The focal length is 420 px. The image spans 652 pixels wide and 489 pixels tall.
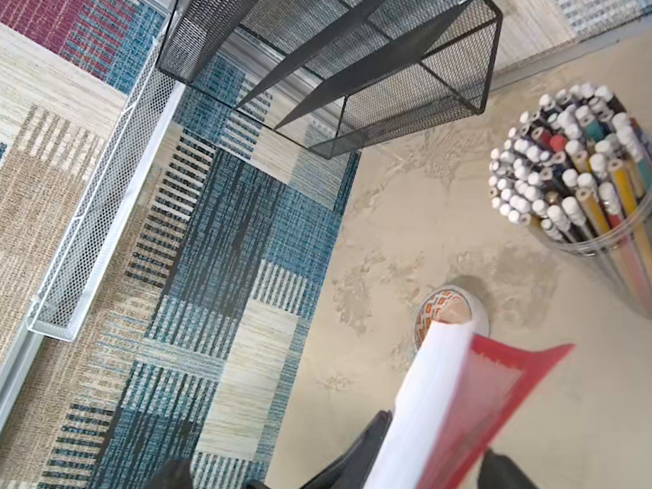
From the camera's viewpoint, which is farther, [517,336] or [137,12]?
[137,12]

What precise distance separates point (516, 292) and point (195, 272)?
1.650 ft

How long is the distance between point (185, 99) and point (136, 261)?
0.869 feet

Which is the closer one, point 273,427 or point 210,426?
point 210,426

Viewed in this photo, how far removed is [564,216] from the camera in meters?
0.225

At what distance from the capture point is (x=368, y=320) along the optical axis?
616 millimetres

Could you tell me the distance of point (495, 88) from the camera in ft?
1.906

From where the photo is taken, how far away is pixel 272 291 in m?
0.781

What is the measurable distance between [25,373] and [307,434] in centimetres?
39.3

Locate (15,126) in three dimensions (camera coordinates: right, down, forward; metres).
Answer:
(-0.427, -0.152, 0.589)

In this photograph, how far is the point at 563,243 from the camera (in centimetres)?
25.3

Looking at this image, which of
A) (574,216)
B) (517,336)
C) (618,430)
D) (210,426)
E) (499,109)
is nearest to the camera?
(574,216)

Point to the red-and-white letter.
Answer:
(456, 414)

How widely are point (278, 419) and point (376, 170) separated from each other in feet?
1.528

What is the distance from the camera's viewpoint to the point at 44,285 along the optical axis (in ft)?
1.822

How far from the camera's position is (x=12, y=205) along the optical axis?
1.927ft

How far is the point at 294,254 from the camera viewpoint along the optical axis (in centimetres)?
80.6

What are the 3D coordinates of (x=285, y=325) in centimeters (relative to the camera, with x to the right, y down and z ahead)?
(-7.6, 14.3, 79.4)
